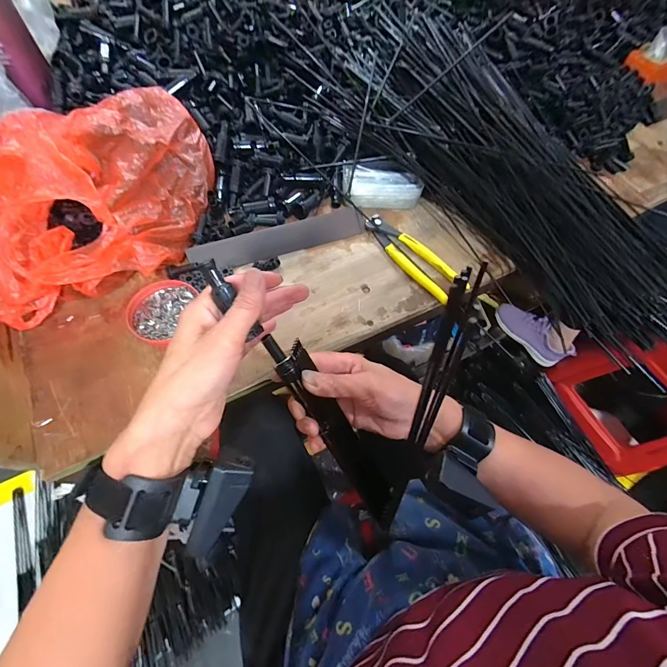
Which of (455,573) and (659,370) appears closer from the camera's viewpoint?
(455,573)

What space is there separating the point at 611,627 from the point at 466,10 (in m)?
0.99

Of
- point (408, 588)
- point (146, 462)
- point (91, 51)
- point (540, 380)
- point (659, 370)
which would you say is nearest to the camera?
point (146, 462)

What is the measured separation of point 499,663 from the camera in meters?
0.20

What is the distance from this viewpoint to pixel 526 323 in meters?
1.06

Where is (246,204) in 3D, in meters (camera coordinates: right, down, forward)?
(-0.122, -0.184, 0.469)

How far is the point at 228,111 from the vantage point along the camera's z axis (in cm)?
50.9

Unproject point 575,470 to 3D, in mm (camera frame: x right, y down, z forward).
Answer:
(232, 131, 315)

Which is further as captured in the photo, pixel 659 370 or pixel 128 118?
pixel 659 370

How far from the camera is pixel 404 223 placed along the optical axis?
0.50m

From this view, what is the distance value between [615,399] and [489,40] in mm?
1052

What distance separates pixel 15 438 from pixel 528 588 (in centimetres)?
43.9

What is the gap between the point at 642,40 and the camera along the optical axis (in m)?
0.75

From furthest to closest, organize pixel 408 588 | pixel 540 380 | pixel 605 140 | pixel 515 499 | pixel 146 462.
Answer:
pixel 540 380 → pixel 605 140 → pixel 408 588 → pixel 515 499 → pixel 146 462

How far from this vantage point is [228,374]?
0.741 ft

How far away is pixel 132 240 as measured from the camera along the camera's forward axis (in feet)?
1.21

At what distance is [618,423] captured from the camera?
3.278 ft

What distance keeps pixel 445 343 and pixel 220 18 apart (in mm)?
854

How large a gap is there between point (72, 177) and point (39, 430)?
0.847 feet

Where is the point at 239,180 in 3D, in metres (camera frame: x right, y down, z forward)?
(-0.136, -0.223, 0.483)

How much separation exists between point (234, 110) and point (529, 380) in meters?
1.05

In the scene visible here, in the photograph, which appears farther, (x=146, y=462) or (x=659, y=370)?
(x=659, y=370)

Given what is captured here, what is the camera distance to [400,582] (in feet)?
1.15
